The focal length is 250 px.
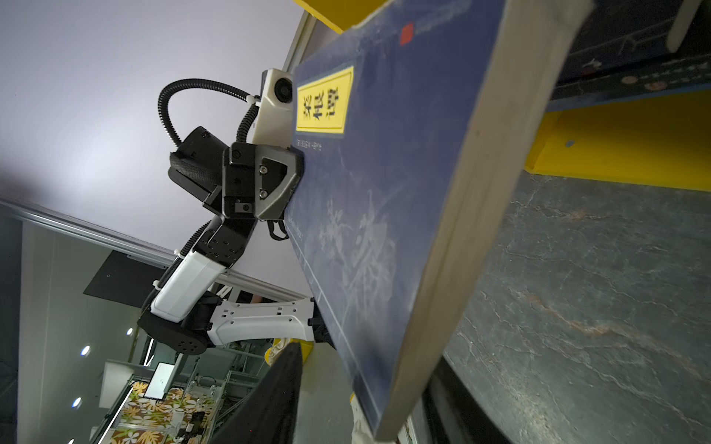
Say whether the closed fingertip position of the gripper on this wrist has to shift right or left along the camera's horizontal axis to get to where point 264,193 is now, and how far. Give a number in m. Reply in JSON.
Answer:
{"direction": "left", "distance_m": 0.086}

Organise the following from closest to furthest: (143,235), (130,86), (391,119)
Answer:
1. (391,119)
2. (130,86)
3. (143,235)

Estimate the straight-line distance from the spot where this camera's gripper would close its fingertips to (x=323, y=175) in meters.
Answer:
0.091

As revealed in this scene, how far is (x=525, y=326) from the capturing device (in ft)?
0.940

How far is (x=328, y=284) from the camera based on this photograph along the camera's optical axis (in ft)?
0.411

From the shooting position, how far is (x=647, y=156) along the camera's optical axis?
236mm

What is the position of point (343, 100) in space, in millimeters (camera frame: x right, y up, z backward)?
(-7, 53, -124)

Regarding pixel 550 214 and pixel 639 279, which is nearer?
pixel 639 279

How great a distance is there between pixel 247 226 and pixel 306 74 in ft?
0.723

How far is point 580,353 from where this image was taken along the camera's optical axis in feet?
0.771

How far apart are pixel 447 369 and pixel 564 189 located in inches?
12.94

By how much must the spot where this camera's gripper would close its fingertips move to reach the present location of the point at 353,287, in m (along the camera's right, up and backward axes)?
(-0.001, 0.022, -0.008)

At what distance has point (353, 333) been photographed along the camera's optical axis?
9.8 cm

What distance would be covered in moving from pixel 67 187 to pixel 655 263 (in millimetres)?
1089

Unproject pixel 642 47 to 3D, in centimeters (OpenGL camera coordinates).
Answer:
(13.1, 7.2, -11.5)

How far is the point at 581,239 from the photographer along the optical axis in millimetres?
269

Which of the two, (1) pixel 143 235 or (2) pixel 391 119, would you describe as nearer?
(2) pixel 391 119

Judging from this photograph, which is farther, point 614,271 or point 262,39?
point 262,39

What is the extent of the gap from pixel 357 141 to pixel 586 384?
29.3 cm

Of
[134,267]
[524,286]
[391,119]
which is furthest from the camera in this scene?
[134,267]

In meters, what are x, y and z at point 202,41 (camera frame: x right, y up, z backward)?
(-0.351, 0.362, -0.559)

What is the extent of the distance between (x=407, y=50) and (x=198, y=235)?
1.295 ft

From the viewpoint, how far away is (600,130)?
0.281 metres

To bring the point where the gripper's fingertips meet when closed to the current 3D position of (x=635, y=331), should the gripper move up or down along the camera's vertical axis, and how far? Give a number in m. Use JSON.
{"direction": "down", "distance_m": 0.043}

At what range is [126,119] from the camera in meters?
0.596

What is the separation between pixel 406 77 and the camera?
0.074 metres

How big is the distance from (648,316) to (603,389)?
68mm
